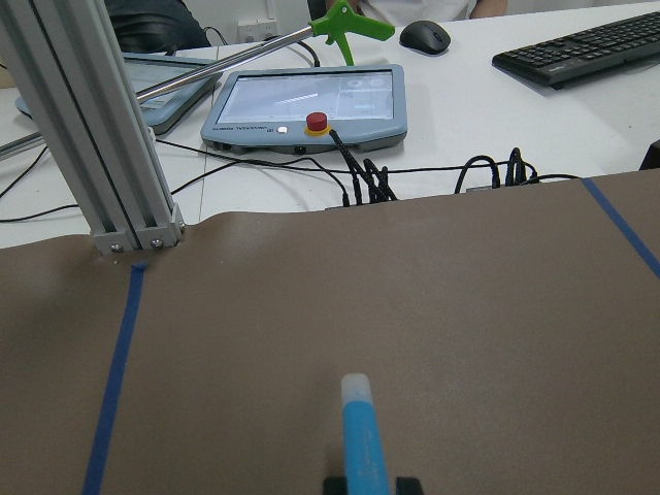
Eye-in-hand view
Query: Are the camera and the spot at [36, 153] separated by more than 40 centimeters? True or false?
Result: True
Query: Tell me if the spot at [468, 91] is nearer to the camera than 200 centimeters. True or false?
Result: True
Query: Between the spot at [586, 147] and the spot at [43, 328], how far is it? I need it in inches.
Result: 26.5
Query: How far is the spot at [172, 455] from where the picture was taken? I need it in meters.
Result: 0.279
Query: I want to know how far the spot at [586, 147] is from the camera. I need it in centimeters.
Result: 65.7
